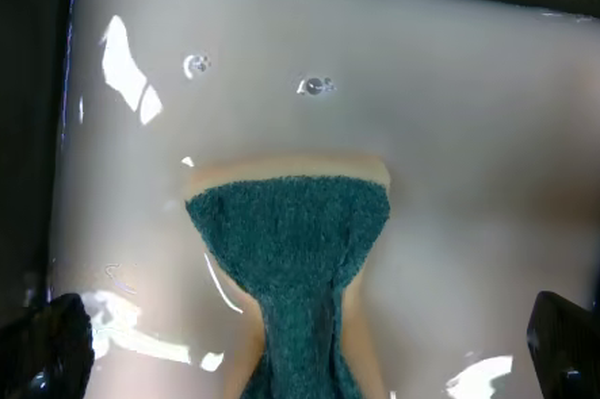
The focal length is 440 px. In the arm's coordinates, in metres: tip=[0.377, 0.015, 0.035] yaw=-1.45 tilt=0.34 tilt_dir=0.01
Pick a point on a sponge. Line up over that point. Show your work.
Sponge: pixel (287, 213)
Spot straight below the gripper: (305, 290)
Gap right in the image: about -0.005 m
Gap up in the image: about 0.020 m
Image right, in the arm's axes = (cos(yaw), sin(yaw)) = (cos(-1.45), sin(-1.45)) = (0.121, -0.993)
Image up, in the arm's axes = (-sin(yaw), cos(yaw)) = (0.993, 0.121)
Move = gap right * image right + gap up * image up = -0.005 * (0.121, -0.993) + 0.020 * (0.993, 0.121) = (0.019, 0.007) m
Target = tip + move = (0.377, 0.015) + (0.019, 0.007) = (0.396, 0.022) m
Distance to move = sqrt(0.019^2 + 0.007^2) = 0.02025 m
Lined up before the move (within 0.02 m)? 0.02025 >= 0.02, so no
